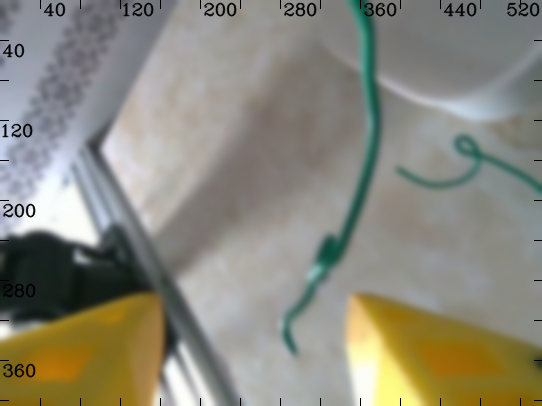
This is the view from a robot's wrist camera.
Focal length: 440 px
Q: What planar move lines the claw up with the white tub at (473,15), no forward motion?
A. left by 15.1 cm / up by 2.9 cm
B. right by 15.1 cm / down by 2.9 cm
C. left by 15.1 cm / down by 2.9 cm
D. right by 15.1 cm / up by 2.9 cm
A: D
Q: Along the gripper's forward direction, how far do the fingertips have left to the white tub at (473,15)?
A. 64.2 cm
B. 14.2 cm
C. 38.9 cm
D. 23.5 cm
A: D
